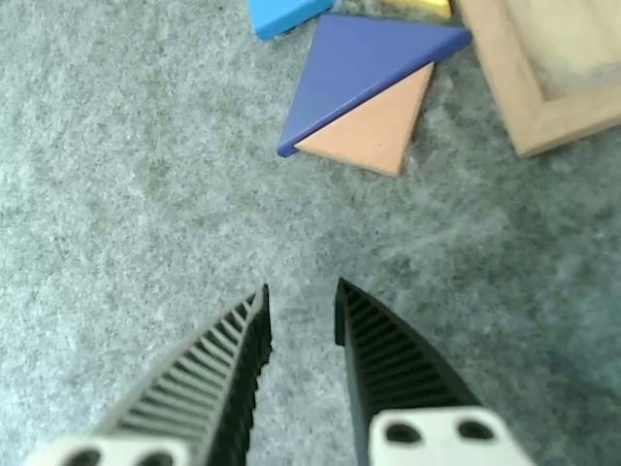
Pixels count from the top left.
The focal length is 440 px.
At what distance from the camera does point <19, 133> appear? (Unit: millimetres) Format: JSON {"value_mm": 217}
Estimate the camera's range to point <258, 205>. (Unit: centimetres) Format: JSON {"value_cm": 15.8}
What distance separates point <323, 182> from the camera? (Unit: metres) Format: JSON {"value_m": 0.148}
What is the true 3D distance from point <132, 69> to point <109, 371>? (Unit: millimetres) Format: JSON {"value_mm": 128}
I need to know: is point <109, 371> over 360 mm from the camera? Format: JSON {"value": false}
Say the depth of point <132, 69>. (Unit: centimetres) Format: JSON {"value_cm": 18.8}
